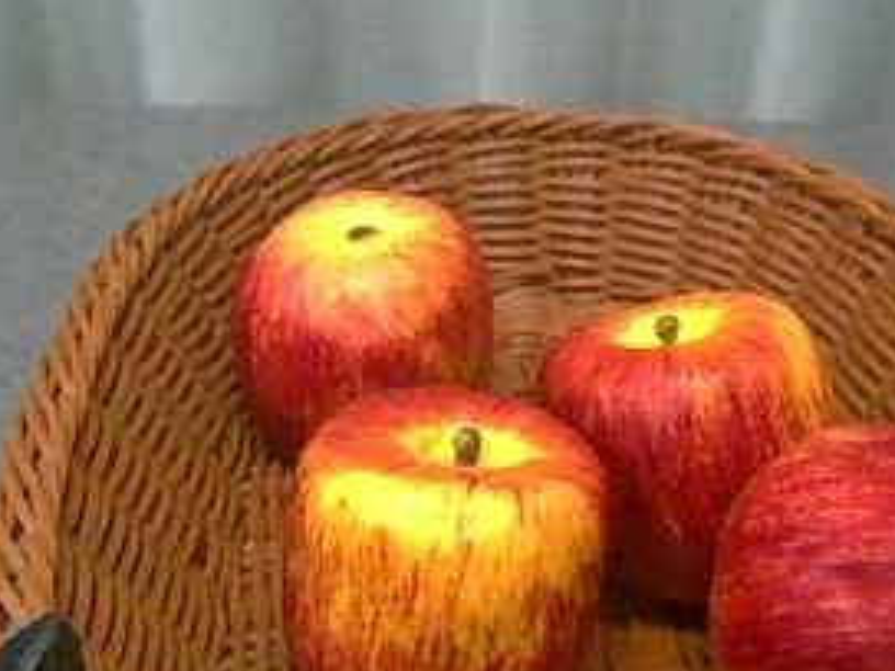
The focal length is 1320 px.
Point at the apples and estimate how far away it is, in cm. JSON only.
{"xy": [445, 567], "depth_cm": 24.4}
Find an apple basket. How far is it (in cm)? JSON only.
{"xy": [593, 139], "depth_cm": 44.7}
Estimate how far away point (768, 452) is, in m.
0.281
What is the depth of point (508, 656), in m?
0.251
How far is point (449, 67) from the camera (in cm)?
66.6
